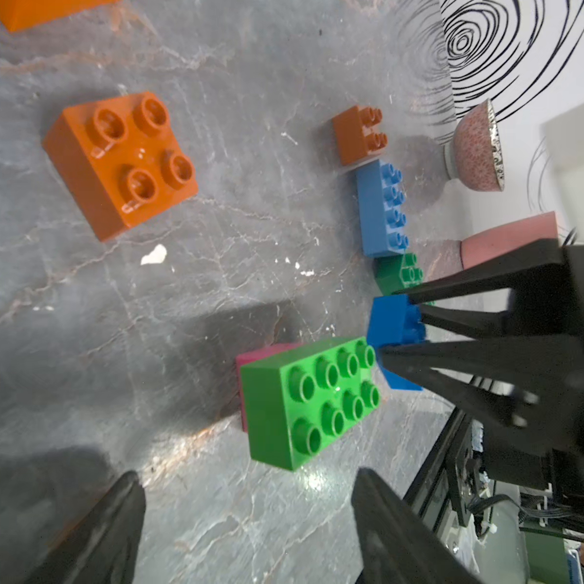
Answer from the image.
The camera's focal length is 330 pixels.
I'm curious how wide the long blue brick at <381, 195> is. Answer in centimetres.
3.0 centimetres
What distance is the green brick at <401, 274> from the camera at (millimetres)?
246 millimetres
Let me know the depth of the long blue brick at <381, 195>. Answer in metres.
0.235 metres
